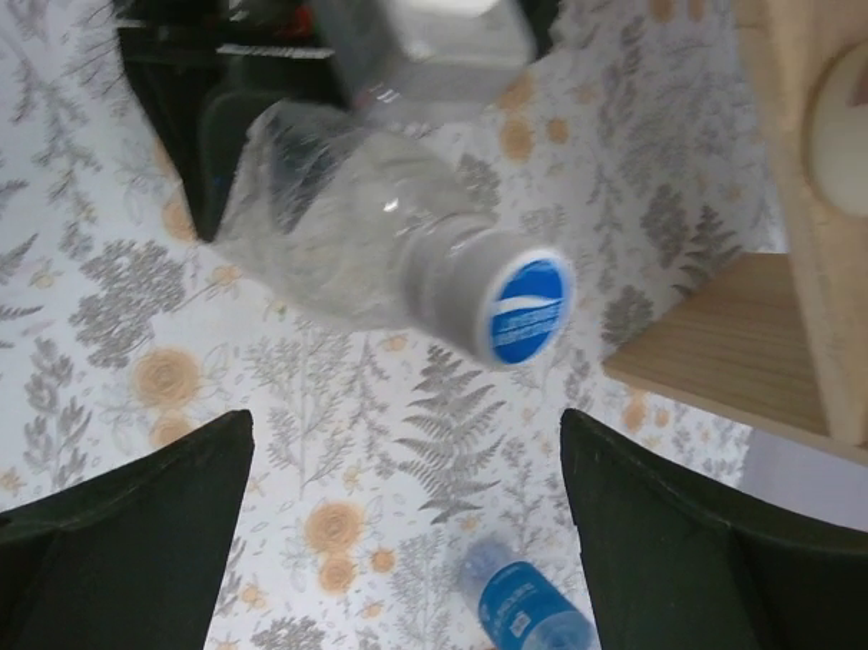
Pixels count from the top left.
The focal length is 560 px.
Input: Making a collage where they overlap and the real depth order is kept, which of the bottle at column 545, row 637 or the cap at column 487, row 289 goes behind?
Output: the bottle
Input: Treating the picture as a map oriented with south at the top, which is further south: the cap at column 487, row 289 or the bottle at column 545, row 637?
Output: the cap
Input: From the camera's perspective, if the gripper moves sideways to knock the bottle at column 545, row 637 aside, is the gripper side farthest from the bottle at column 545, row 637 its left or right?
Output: left
